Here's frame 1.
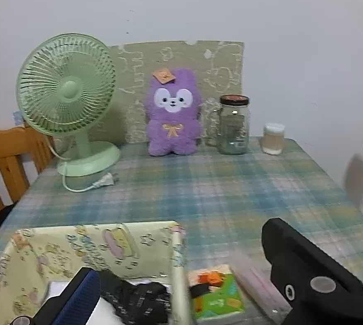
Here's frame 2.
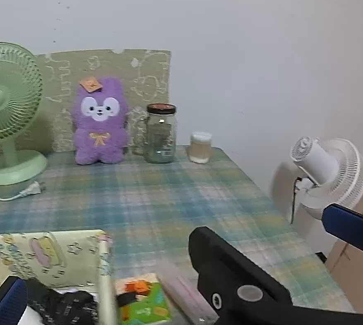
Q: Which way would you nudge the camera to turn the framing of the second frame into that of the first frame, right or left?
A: left
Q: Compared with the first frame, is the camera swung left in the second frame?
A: no
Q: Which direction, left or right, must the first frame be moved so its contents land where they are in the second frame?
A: left
